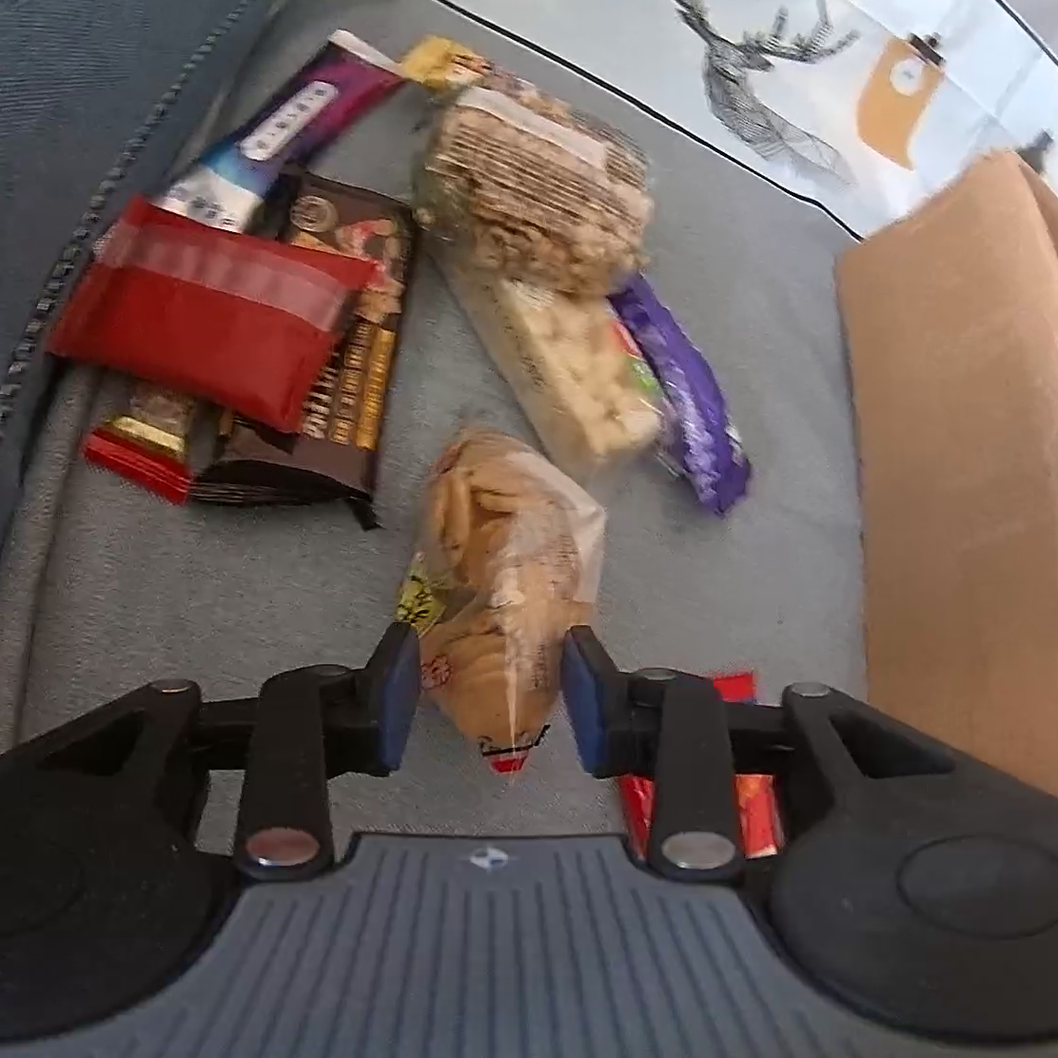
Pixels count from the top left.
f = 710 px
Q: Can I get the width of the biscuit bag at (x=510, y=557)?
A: I'd estimate 0.035 meters.
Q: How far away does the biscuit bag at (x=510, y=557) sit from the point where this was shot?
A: Maybe 0.146 meters.
